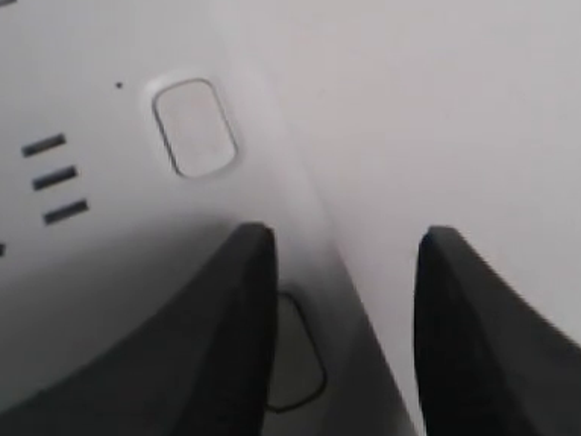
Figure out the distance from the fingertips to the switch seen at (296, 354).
Something like 9 millimeters.

